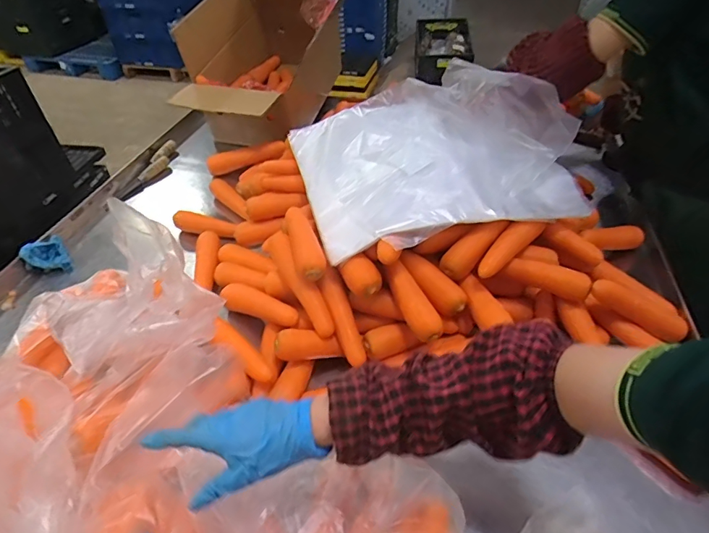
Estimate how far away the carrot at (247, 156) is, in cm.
108.4
